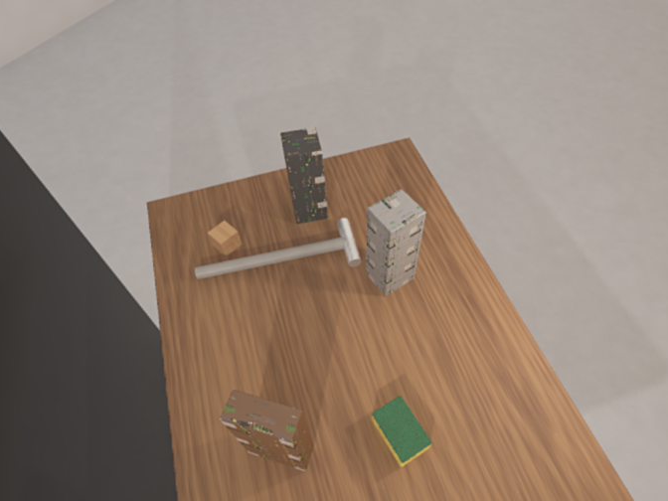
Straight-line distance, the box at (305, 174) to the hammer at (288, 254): 6.6 in.
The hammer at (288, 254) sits 37.3 in from the camera.
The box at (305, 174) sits 35.6 in from the camera.
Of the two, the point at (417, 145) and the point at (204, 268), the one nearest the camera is the point at (204, 268).
